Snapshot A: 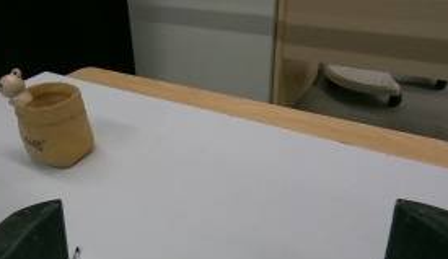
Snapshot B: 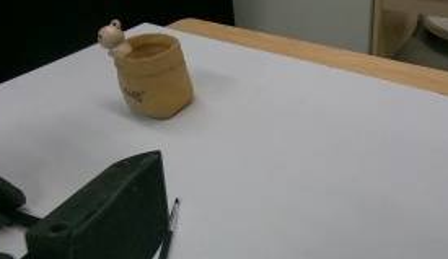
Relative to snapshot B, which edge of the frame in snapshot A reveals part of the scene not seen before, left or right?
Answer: right
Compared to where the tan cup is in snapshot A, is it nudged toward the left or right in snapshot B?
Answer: right
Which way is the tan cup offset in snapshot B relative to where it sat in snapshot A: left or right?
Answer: right
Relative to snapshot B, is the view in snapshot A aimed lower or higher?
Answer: higher
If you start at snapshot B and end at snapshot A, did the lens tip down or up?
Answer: up
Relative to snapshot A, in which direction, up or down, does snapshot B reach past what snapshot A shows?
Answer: down
